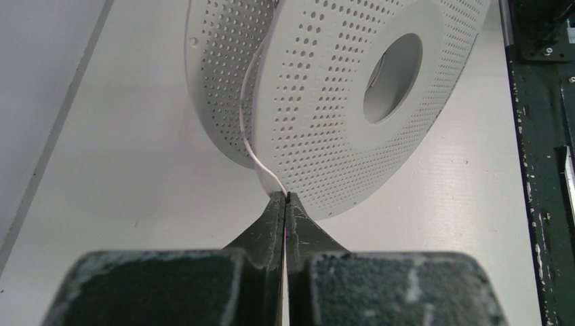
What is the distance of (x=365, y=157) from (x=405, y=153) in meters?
0.063

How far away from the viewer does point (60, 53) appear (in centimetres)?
48.8

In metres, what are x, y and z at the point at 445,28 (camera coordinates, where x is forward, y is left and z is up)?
(0.175, -0.095, 0.082)

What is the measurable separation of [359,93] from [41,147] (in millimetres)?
540

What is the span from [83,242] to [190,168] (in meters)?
0.182

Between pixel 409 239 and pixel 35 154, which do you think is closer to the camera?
pixel 409 239

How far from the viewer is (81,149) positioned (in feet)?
1.513

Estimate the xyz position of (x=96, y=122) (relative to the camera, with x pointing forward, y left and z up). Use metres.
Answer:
(0.475, 0.316, 0.068)

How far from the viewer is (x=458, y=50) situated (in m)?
0.204

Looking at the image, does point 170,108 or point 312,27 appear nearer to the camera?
point 312,27

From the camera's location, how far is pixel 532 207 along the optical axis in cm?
37.6

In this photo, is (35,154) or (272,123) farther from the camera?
(35,154)

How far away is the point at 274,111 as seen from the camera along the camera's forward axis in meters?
0.121

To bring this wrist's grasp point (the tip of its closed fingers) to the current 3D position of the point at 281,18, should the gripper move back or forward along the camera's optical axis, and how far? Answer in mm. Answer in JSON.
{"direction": "back", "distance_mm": 46}

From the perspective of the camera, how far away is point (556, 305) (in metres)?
0.339

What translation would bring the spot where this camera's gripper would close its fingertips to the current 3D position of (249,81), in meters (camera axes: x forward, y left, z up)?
(0.025, 0.022, 0.067)

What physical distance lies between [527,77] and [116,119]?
64.5cm

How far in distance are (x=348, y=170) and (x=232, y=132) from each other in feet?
0.254

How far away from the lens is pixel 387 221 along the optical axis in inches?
15.22

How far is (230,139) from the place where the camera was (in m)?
0.188

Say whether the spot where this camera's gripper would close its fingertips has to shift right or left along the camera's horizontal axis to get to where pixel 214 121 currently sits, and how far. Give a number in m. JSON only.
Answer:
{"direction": "left", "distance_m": 0.043}

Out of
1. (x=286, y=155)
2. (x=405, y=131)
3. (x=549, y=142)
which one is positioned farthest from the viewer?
(x=549, y=142)

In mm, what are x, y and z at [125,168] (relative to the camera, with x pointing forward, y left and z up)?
(443, 251, -6)

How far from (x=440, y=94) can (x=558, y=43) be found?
38.9 cm

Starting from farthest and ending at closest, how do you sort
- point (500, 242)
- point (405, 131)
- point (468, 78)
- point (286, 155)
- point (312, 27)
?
point (468, 78) > point (500, 242) > point (405, 131) > point (286, 155) > point (312, 27)

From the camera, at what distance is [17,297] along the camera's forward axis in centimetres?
39.5

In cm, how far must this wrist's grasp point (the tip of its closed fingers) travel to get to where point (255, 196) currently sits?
26.8
